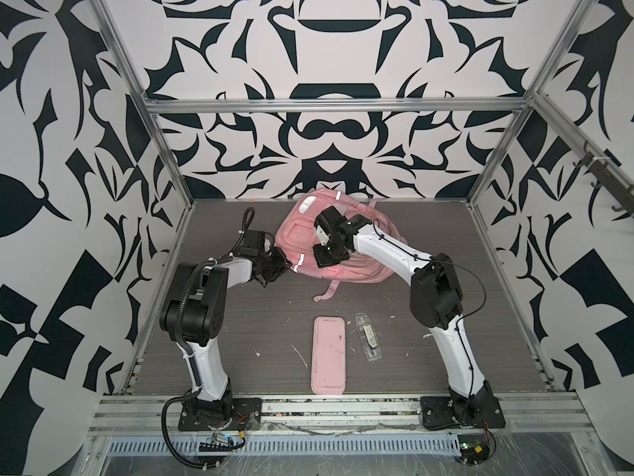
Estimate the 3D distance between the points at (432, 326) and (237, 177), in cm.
91.5
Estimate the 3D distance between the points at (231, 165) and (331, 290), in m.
0.604
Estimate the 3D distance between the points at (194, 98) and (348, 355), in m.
0.914
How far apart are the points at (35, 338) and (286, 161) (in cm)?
86.2
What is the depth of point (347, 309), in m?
0.945
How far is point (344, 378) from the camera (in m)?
0.793
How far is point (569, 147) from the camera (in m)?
0.778
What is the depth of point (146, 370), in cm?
83.3
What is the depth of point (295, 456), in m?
0.700
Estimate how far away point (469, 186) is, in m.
1.238
